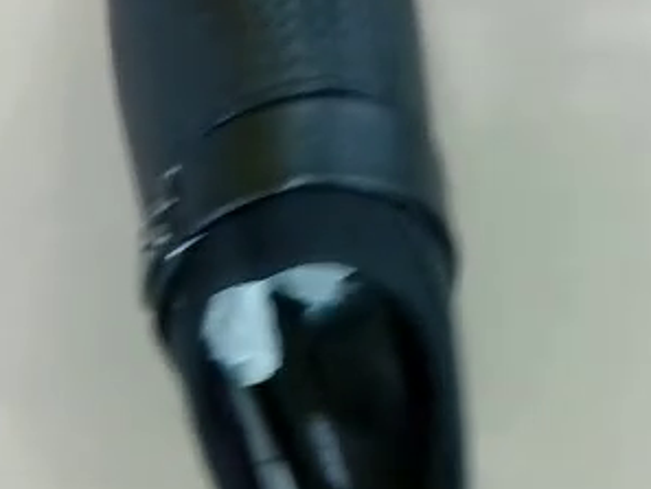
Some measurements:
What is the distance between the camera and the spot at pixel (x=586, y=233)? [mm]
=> About 258mm.
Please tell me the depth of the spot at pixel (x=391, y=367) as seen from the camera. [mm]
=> About 169mm.
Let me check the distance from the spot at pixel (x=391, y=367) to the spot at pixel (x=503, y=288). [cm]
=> About 10.3cm.
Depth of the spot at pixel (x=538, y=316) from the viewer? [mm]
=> About 263mm.
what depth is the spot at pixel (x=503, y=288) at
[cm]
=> About 26.1cm.
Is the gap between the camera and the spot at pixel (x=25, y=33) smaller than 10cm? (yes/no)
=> No.
